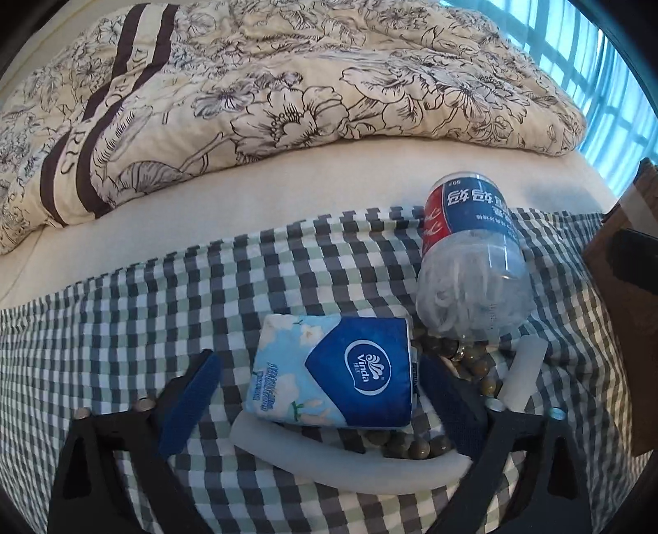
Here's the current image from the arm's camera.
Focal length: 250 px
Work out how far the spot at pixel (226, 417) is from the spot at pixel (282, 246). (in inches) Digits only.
4.2
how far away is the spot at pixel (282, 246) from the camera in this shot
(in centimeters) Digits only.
15.9
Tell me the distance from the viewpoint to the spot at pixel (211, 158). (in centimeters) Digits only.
20.5
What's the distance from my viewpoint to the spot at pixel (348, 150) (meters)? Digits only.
0.228
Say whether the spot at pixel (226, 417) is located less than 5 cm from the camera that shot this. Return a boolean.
false
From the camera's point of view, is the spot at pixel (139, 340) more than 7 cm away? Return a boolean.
true
